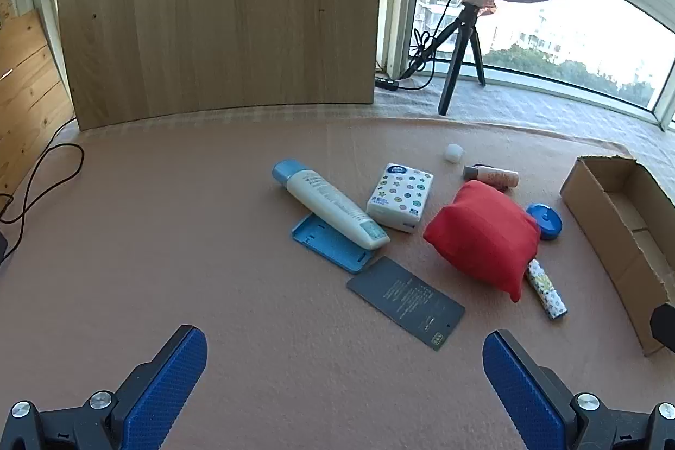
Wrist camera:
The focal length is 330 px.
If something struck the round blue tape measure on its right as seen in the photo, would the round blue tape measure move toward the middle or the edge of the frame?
the middle
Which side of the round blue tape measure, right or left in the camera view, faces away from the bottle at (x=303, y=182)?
right
